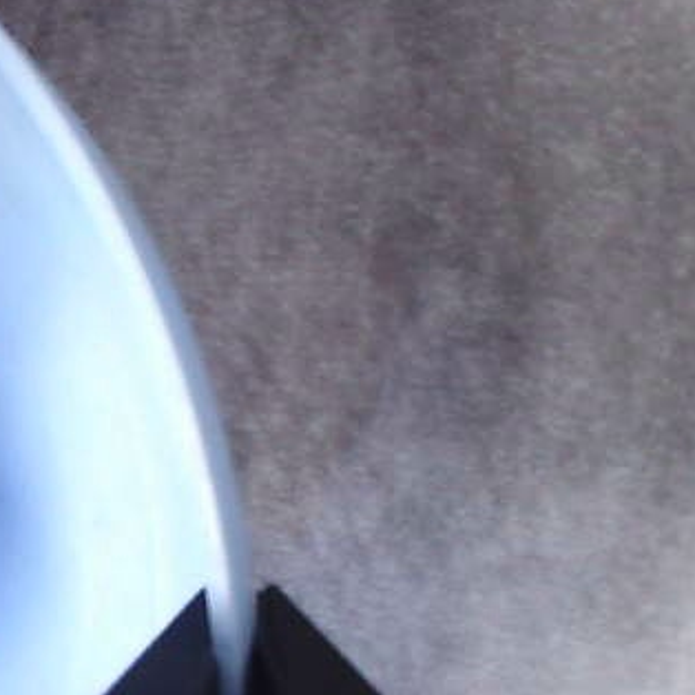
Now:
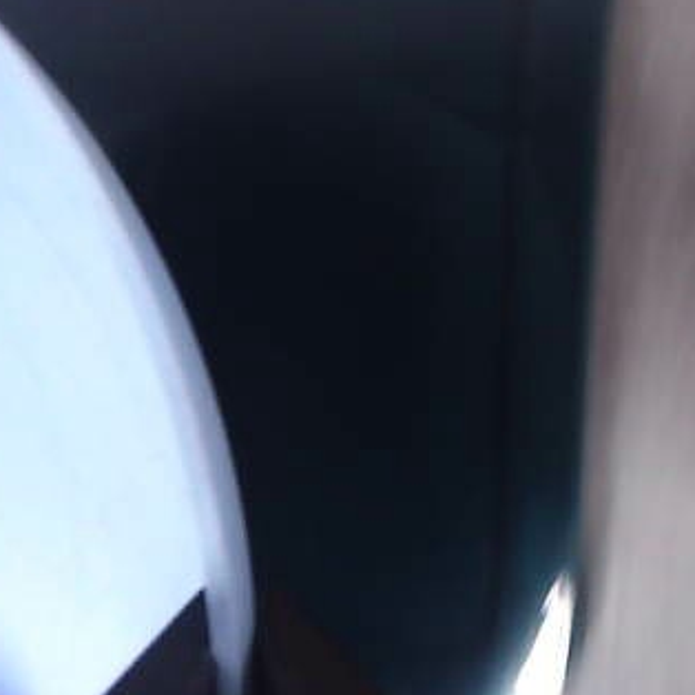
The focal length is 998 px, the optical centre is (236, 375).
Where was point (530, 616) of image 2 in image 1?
out of view
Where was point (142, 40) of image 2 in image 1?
out of view
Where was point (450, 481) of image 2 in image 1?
out of view
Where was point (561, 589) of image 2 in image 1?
out of view
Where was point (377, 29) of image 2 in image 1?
out of view
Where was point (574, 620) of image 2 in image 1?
out of view
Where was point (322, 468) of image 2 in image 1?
out of view
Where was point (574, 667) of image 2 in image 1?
out of view
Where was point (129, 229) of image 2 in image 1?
moved
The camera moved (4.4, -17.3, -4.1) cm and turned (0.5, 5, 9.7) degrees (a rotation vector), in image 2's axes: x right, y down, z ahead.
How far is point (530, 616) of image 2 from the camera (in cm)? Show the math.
Same point in image 1: out of view, so can't triangulate
Depth by eye ≈ 16.9 cm
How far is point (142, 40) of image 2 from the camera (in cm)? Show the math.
Same point in image 1: out of view, so can't triangulate
Depth by eye ≈ 20.1 cm
